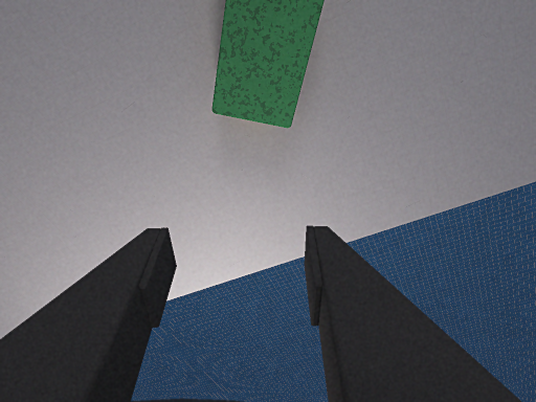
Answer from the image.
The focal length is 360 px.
end effector tip to the sponge distance	212mm.
the spot at x=378, y=76 offset from the jaw tips along pointing direction	251mm.
forward distance from the gripper tips along the approach axis to the spot at x=352, y=43	251mm.
fingertip distance (the spot at x=437, y=148)	322mm.
